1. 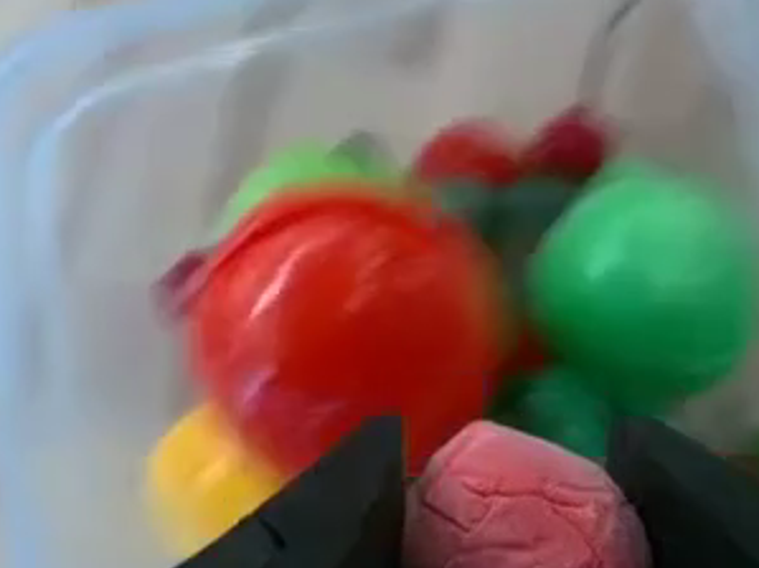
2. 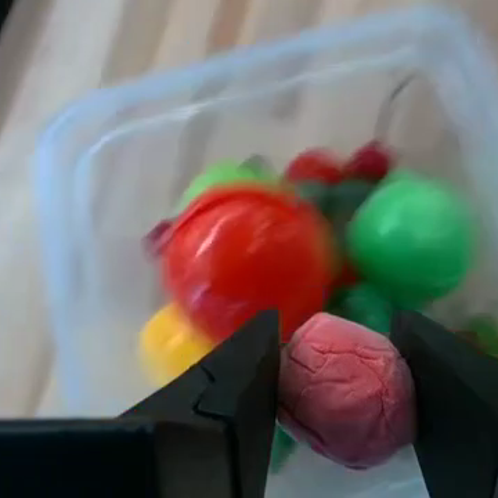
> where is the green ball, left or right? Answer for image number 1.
Right.
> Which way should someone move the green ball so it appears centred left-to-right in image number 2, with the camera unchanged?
Left.
